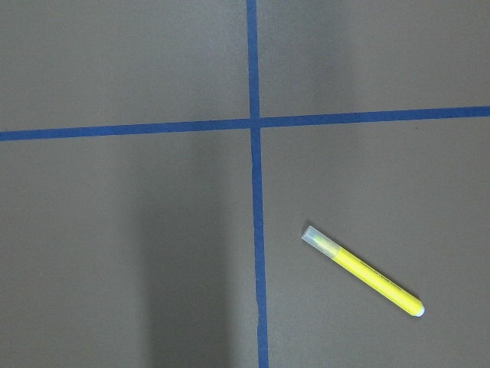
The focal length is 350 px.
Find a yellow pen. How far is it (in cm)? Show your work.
Position in the image: (363, 271)
Endpoints: (305, 230), (423, 313)
Size in the image = √((423 − 305)² + (313 − 230)²) = 144 px
True size ≈ 13.7 cm
Distance = focal length × true size / size in the image = 350 × 13.7 / 144 = 33.3 cm
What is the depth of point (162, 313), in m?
0.364
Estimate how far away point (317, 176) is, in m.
0.356
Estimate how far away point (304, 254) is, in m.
0.356
